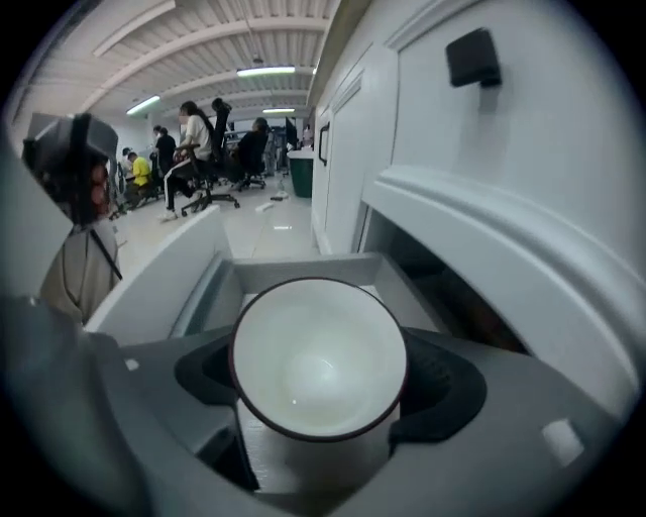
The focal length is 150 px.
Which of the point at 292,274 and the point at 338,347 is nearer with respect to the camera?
the point at 338,347

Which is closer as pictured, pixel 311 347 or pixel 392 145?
pixel 311 347

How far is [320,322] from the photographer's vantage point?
0.091 metres

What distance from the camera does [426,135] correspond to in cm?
8.4

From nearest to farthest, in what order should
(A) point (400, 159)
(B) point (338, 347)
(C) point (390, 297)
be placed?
1. (B) point (338, 347)
2. (A) point (400, 159)
3. (C) point (390, 297)

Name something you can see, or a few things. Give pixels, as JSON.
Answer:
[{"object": "dark-rimmed mug", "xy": [318, 358]}]

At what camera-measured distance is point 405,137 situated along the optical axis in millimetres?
106

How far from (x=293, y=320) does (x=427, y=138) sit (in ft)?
0.521

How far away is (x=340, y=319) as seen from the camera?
0.090 m

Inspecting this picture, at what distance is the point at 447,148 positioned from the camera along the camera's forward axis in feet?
0.233

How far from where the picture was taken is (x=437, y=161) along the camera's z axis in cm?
8.2

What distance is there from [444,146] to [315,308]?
13.7 centimetres

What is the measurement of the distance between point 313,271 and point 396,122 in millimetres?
195

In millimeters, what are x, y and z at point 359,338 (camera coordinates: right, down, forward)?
(22, 50, 85)

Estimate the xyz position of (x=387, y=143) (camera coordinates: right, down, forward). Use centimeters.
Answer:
(6.6, -11.8, 13.2)

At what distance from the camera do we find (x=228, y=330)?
69 millimetres

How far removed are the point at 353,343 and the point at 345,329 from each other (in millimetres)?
10

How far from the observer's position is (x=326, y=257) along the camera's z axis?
0.205 m
